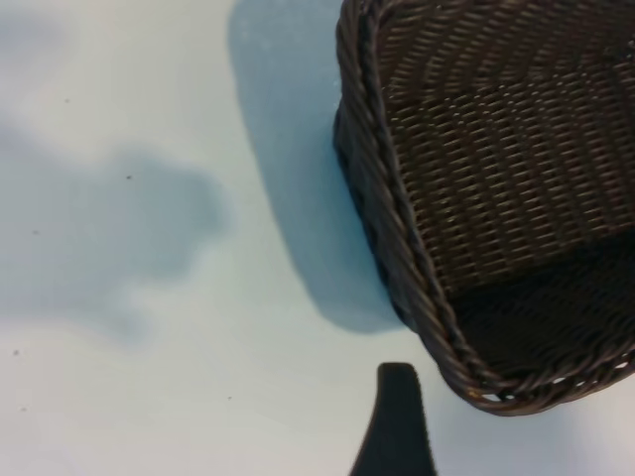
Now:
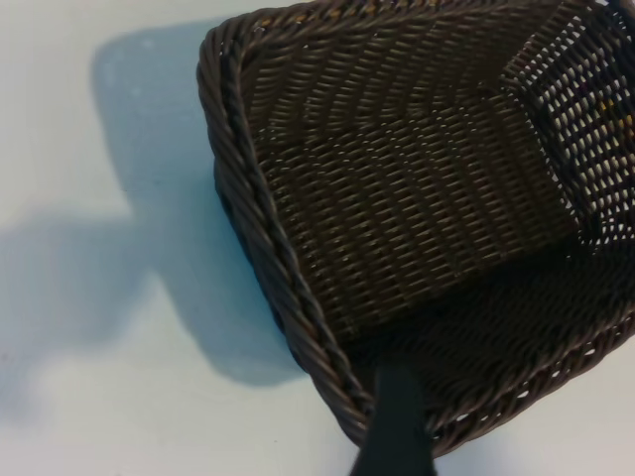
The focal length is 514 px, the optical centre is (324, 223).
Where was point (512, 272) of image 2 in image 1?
[621, 247]
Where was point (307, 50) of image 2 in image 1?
[439, 10]
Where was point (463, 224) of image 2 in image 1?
[574, 194]
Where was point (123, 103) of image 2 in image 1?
[252, 56]
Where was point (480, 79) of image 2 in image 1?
[610, 43]
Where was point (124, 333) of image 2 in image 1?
[245, 270]
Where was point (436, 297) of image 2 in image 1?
[538, 265]
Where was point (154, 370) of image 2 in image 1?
[269, 306]
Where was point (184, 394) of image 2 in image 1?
[293, 330]
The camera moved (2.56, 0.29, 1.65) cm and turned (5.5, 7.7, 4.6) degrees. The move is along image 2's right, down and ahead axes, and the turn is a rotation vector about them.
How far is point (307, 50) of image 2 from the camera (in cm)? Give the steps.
Same point in image 1: (439, 10)
Lens distortion: small
With the camera's turn undone = (439, 10) rotated by (-5.5, -7.7, -4.6) degrees = (351, 64)
Shift in x = 351 - 307 = 44 px
Pixels from centre = 351 - 324 = 27 px
Depth = (focal length · move right - pixels from centre · move ahead) / shift = (514 · 2.56 - 27 · 1.65) / 44 = (1315.84 - 44.55) / 44 = 1271.29 / 44 = 28.9 cm
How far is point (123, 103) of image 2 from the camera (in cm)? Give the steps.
Same point in image 1: (252, 56)
Lens distortion: small
With the camera's turn undone = (252, 56) rotated by (-5.5, -7.7, -4.6) degrees = (171, 114)
Shift in x = 171 - 123 = 48 px
Pixels from centre = 171 - 324 = -153 px
Depth = (focal length · move right - pixels from centre · move ahead) / shift = (514 · 2.56 - (-153) · 1.65) / 48 = (1315.84 - (-252.45)) / 48 = 1568.29 / 48 = 32.7 cm
